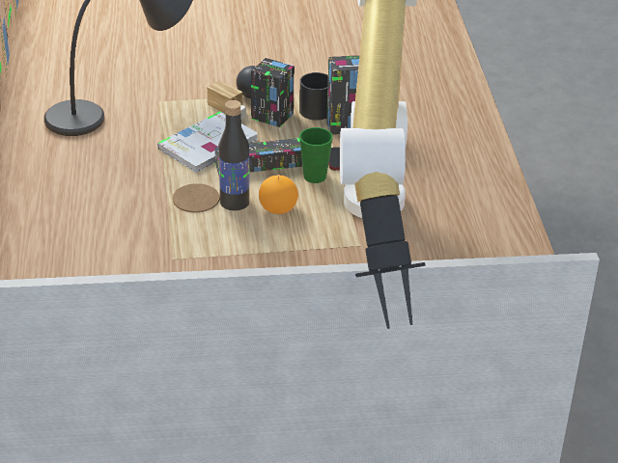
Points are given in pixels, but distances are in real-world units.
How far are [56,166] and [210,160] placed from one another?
321mm

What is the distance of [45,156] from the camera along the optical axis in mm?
2762

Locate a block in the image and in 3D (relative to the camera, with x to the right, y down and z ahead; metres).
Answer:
(222,95), at (-0.190, -0.300, 2.884)

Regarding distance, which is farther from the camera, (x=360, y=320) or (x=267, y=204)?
(x=267, y=204)

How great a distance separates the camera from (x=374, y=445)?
2.52m

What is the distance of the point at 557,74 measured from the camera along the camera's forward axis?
456.1cm

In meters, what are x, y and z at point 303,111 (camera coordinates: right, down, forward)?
(-0.012, -0.265, 2.894)

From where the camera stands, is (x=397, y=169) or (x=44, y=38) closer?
(x=397, y=169)

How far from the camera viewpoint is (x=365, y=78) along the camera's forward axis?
2.21 metres

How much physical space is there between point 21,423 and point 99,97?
2.810ft

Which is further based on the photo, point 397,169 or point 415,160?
point 415,160

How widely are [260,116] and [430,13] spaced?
65.6 cm

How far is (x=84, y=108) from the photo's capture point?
9.453 feet

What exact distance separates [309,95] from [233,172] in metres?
0.38

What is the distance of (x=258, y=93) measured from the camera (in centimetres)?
284.1

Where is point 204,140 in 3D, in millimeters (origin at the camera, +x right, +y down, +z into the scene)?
(-223, -194, 2793)

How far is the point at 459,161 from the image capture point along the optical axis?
2.78 metres

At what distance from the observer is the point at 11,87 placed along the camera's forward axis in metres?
2.98

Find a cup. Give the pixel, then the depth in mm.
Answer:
(315, 153), 2649 mm
